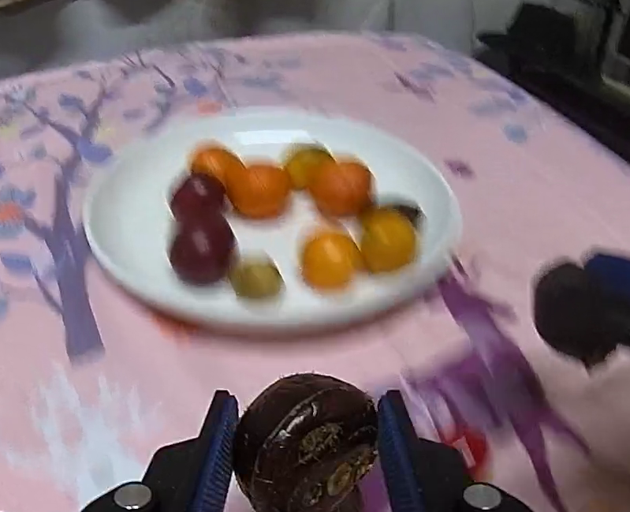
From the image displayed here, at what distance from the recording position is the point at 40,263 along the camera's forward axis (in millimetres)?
297

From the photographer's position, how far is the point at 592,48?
133.1cm

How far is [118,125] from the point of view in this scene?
439 millimetres

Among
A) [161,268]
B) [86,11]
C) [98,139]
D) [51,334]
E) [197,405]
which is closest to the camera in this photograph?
[197,405]

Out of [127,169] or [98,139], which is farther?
[98,139]

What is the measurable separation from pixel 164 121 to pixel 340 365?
1.044 ft

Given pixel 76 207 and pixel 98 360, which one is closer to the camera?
pixel 98 360

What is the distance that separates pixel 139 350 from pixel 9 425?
3.31 inches

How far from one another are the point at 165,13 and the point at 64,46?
233 millimetres

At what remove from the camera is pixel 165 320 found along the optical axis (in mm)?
263

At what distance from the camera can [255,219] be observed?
1.104 ft

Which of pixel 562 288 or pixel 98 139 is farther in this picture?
pixel 98 139

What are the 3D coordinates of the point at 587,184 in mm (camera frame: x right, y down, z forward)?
(270, -75, 425)

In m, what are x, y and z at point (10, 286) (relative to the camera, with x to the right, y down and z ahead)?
(-0.202, 0.018, 0.277)

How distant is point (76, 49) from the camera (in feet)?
2.956

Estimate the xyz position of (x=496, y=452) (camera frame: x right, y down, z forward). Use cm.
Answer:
(9.2, 9.8, 21.9)

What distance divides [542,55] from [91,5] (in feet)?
3.596

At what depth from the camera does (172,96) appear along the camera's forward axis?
0.492 meters

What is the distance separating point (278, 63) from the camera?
0.605 m

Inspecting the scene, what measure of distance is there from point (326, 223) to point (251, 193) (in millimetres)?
59

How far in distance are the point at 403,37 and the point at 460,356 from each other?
0.641 metres

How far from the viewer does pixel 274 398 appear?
0.117 metres

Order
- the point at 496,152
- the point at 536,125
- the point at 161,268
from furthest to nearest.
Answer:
1. the point at 536,125
2. the point at 496,152
3. the point at 161,268
